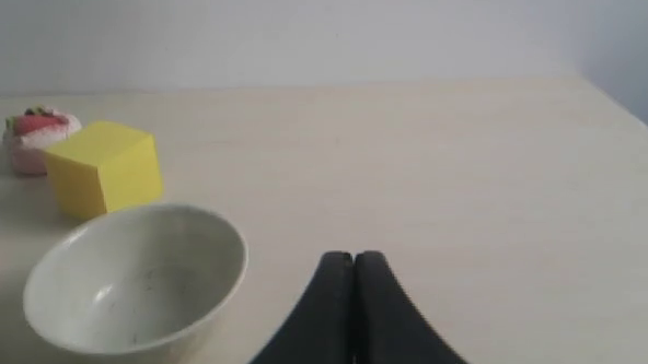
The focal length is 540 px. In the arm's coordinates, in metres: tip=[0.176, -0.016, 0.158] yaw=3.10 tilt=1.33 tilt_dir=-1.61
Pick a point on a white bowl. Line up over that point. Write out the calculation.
White bowl: at (127, 294)
Where the gripper would land: below the image
Offset right in the image ≈ -0.144 m
Offset up in the image ≈ 0.163 m
Image right, in the arm's axes = (cos(yaw), sin(yaw)) = (cos(3.10), sin(3.10)) = (-0.999, 0.042)
Image up, in the arm's axes = (-sin(yaw), cos(yaw)) = (-0.042, -0.999)
Move = offset right · image right + offset up · image up = -0.144 · (-0.999, 0.042) + 0.163 · (-0.042, -0.999) = (0.137, -0.169) m
New position = tip + move = (0.176, -0.016) + (0.137, -0.169) = (0.313, -0.185) m
Distance to move = √(0.137² + (-0.169)²) = 0.218 m
Lined up already (within 0.02 m)? 0.218 ≥ 0.02, so no
